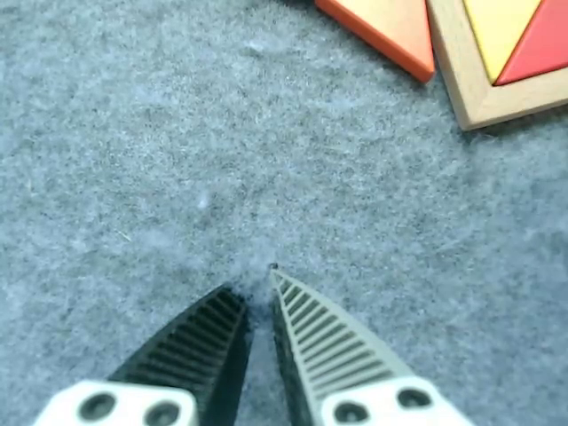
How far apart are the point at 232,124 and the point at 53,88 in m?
0.068

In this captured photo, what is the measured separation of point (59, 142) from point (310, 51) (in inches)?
3.75

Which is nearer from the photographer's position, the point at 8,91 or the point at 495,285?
the point at 495,285

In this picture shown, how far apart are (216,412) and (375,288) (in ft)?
0.217

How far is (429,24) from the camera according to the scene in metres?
0.131

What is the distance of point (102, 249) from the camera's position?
0.458ft

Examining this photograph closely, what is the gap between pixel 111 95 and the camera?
145 millimetres

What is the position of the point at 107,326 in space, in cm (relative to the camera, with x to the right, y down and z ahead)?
(-6.0, 3.8, 13.7)

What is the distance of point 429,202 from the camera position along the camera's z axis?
0.131 m

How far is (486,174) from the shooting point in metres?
0.131

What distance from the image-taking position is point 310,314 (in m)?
0.104

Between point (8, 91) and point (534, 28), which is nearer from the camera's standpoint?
point (534, 28)

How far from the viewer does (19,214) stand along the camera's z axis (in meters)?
0.144

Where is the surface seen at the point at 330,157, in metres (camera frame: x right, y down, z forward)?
(0.016, -0.019, 0.136)

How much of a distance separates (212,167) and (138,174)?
27mm

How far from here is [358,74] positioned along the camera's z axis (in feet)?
0.451

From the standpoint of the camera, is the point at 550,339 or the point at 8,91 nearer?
the point at 550,339

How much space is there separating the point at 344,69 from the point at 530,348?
10.8 cm

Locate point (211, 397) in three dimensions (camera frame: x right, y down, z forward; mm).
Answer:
(-14, 37, 80)

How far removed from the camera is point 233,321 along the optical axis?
110 millimetres

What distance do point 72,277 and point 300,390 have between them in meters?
0.095
